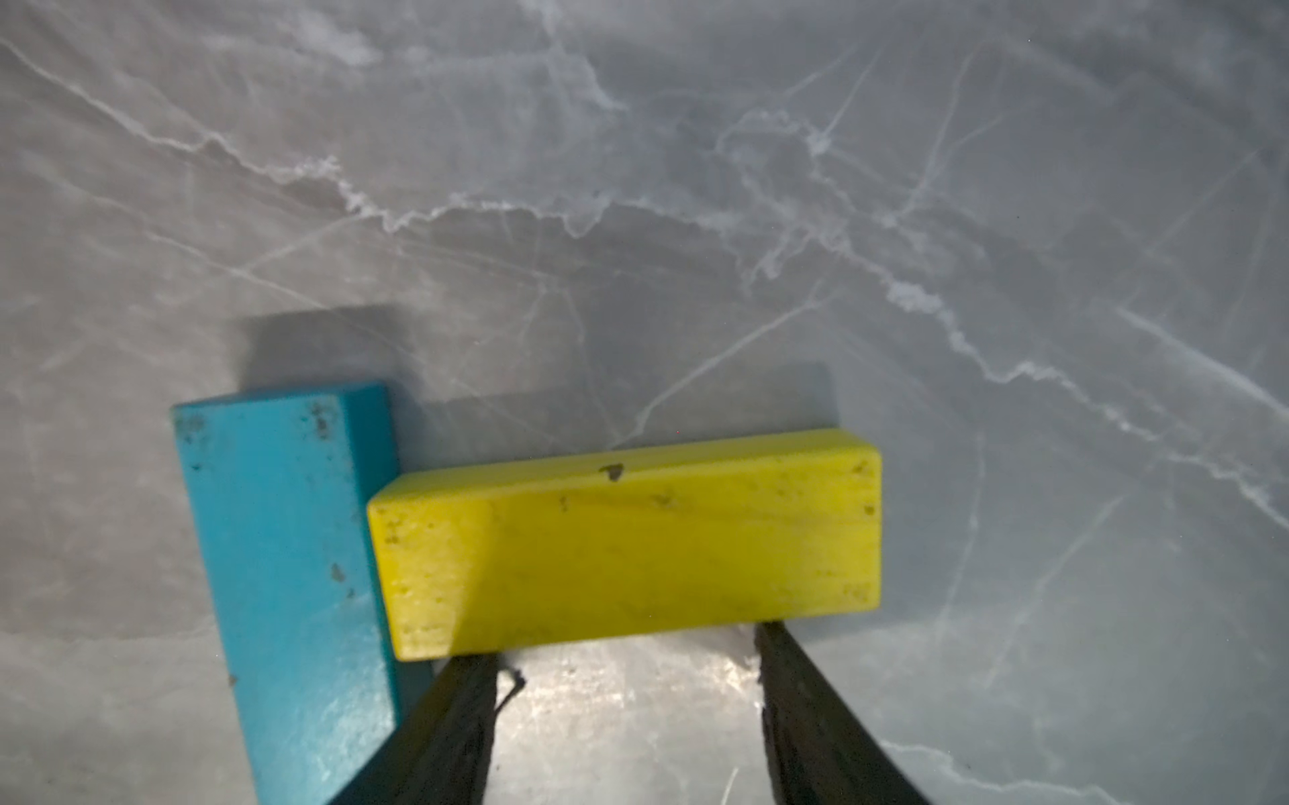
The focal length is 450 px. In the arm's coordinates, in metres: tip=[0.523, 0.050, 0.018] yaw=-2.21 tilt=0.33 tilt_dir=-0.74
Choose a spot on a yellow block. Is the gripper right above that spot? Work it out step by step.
Yellow block: pixel (629, 545)
Going straight down, the gripper lands at: (633, 637)
Gap right in the picture ≈ -0.001 m
Gap up in the picture ≈ 0.027 m
Picture right, in the arm's axes = (cos(yaw), sin(yaw)) = (cos(-2.21), sin(-2.21)) = (-0.597, -0.803)
Picture up, in the arm's axes = (-sin(yaw), cos(yaw)) = (0.803, -0.597)
Move = gap right * picture right + gap up * picture up = -0.001 * (-0.597, -0.803) + 0.027 * (0.803, -0.597) = (0.022, -0.015) m
New position = tip + move = (0.523, 0.050) + (0.022, -0.015) = (0.545, 0.035) m
Distance to move = sqrt(0.022^2 + (-0.015)^2) = 0.027 m
Lined up (within 0.02 m)? 0.027 >= 0.02, so no
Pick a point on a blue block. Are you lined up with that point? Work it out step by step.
Blue block: pixel (280, 545)
Going straight down, the gripper lands at: (633, 637)
Gap right in the picture ≈ -0.062 m
Gap up in the picture ≈ 0.028 m
Picture right, in the arm's axes = (cos(yaw), sin(yaw)) = (cos(-2.21), sin(-2.21)) = (-0.597, -0.803)
Picture up, in the arm's axes = (-sin(yaw), cos(yaw)) = (0.803, -0.597)
Move = gap right * picture right + gap up * picture up = -0.062 * (-0.597, -0.803) + 0.028 * (0.803, -0.597) = (0.059, 0.033) m
New position = tip + move = (0.523, 0.050) + (0.059, 0.033) = (0.582, 0.083) m
Distance to move = sqrt(0.059^2 + 0.033^2) = 0.068 m
Lined up (within 0.02 m)? 0.068 >= 0.02, so no
